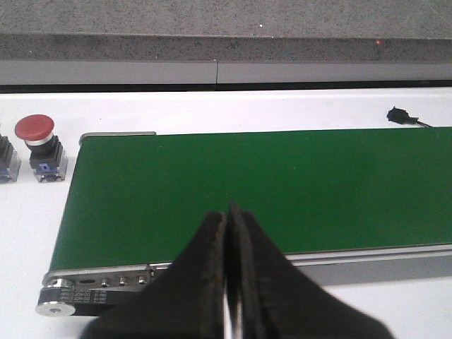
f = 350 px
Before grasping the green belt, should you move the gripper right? yes
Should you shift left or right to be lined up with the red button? left
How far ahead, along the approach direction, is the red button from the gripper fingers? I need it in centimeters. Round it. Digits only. 26
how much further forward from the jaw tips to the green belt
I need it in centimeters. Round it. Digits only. 22
